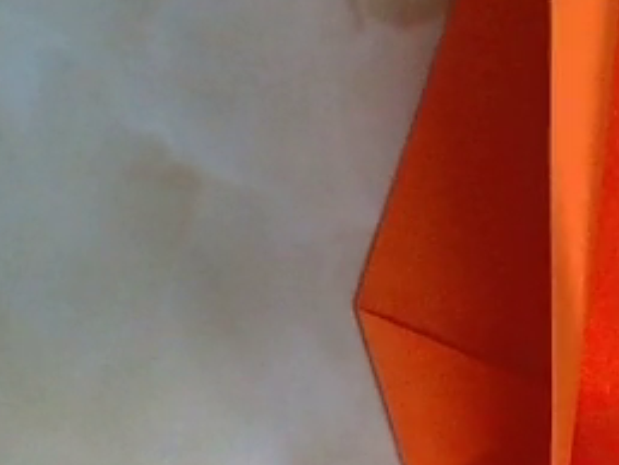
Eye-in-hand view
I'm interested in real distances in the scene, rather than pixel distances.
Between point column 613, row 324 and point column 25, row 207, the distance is 99 mm.
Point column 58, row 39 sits 107 mm from the camera.
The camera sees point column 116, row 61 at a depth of 111 mm.
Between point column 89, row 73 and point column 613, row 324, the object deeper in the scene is point column 613, row 324.
